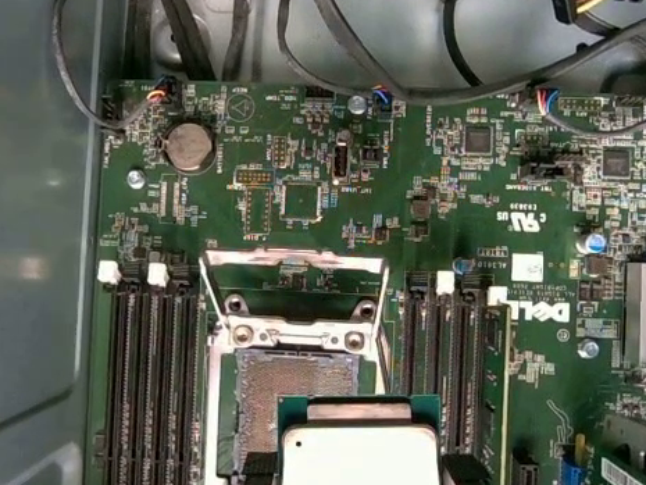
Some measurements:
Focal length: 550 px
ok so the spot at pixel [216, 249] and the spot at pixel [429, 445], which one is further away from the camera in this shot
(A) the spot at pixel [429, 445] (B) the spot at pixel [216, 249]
(B)
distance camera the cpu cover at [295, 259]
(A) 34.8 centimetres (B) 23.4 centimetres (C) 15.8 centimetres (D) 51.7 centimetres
(B)
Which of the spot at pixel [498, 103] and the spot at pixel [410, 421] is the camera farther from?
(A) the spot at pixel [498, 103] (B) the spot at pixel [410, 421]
(A)
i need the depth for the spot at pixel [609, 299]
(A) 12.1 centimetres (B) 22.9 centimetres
(B)
